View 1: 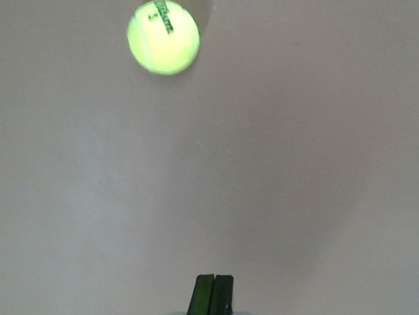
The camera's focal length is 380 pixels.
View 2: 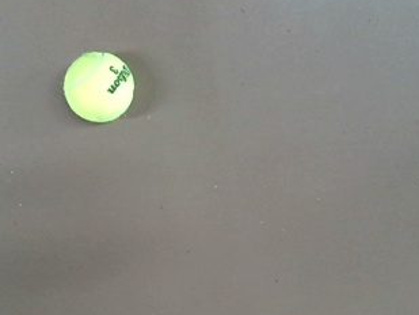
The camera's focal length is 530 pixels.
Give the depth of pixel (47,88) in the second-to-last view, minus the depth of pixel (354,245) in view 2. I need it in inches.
-6.2 inches
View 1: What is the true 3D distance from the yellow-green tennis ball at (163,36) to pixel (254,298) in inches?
17.0 inches
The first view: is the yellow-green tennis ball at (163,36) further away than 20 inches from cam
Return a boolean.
false
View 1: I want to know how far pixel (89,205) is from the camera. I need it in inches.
19.9 inches
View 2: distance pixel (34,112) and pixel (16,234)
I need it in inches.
5.4 inches
